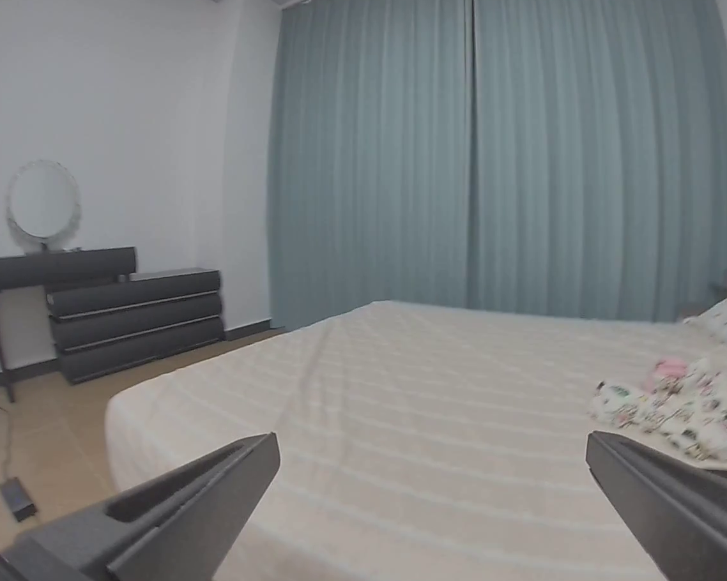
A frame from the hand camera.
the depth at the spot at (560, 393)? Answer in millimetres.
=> 700 millimetres.
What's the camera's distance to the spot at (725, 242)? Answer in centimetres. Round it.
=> 113 centimetres.
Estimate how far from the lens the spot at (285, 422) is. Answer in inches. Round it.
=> 26 inches.
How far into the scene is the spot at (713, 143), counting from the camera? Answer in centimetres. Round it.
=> 108 centimetres.
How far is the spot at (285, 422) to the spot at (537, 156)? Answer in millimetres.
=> 1821 millimetres.
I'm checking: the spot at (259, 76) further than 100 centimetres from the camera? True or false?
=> True.
